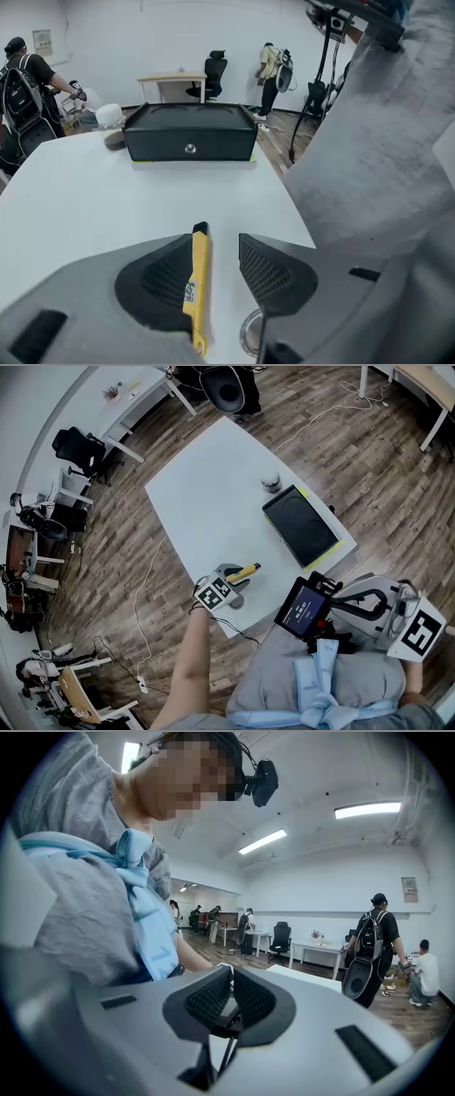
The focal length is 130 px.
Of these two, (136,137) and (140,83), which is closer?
(136,137)

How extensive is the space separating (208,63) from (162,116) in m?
2.518

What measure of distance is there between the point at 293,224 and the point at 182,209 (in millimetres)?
179

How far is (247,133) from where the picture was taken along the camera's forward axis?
0.724 feet

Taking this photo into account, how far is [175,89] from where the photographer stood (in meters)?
2.109

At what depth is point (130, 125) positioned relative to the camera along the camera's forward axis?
183 millimetres

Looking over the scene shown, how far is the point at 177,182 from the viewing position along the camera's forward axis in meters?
0.225

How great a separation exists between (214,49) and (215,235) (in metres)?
2.940

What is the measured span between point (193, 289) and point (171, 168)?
20.3 centimetres

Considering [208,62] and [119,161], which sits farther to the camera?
[208,62]

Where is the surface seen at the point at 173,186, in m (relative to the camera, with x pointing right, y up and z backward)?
(-0.093, -0.008, -0.219)

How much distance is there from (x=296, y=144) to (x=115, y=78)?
357.3 cm

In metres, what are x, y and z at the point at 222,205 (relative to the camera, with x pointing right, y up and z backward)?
(-0.007, -0.038, -0.209)

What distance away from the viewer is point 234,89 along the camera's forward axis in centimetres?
227.2

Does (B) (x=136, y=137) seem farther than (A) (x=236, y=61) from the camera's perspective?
No

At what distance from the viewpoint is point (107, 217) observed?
16.0cm

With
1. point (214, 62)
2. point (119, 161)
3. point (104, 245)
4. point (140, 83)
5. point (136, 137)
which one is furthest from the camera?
point (214, 62)

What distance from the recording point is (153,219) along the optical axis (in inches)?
6.91

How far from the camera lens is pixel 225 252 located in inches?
6.45

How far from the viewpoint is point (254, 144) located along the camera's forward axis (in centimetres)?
24.2

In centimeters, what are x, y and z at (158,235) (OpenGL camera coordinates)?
(-9.4, -7.6, -16.2)

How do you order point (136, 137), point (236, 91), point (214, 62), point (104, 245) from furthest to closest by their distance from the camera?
point (236, 91), point (214, 62), point (136, 137), point (104, 245)

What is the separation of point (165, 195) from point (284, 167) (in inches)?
58.14
